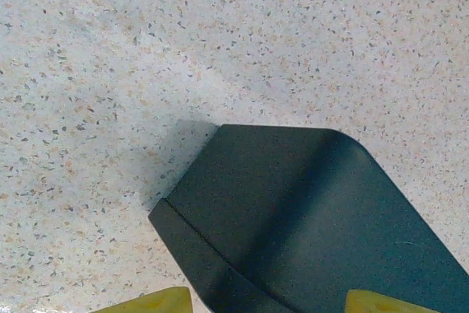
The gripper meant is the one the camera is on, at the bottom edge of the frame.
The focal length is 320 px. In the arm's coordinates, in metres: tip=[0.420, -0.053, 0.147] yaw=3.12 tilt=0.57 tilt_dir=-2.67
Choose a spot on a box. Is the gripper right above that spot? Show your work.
Box: at (313, 238)
Going straight down, the gripper lands at: (255, 293)
Gap right in the image ≈ 0.022 m
Gap up in the image ≈ 0.014 m
Image right, in the arm's axes = (cos(yaw), sin(yaw)) = (cos(3.12), sin(3.12)) = (-1.000, 0.022)
Image up, in the arm's axes = (-sin(yaw), cos(yaw)) = (-0.022, -1.000)
Move = gap right × image right + gap up × image up = 0.022 × (-1.000, 0.022) + 0.014 × (-0.022, -1.000) = (-0.022, -0.014) m
Target = tip + move = (0.420, -0.053) + (-0.022, -0.014) = (0.398, -0.067) m
Length of the move = √((-0.022)² + (-0.014)²) = 0.026 m
Lined up (within 0.02 m)? 0.026 ≥ 0.02, so no
